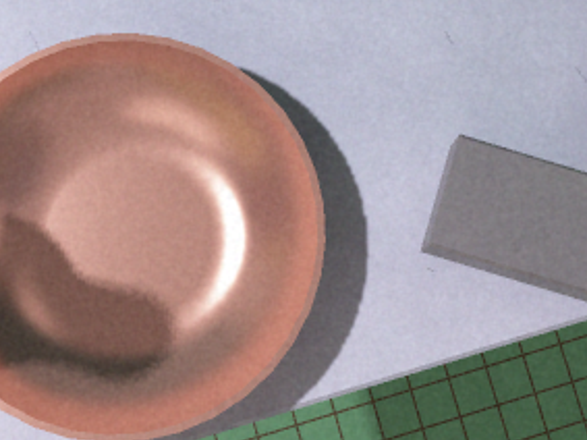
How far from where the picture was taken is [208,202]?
52.7 centimetres

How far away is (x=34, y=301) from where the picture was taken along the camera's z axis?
521mm

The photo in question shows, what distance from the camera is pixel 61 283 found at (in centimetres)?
52.3

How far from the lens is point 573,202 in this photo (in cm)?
50.1

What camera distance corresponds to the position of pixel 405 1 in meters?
0.54

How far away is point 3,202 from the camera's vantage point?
0.52 meters
